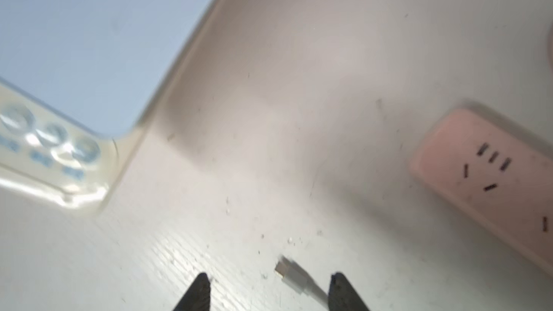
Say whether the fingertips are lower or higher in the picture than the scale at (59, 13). The fingertips are lower in the picture.
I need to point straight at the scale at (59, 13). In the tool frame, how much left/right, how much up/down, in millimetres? The alignment correction needed for the scale at (59, 13) in the tool frame is 95 mm left and 84 mm up.
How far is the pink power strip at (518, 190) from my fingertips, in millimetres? Around 142 mm to the pink power strip at (518, 190).
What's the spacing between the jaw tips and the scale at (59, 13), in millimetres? It measures 142 mm.
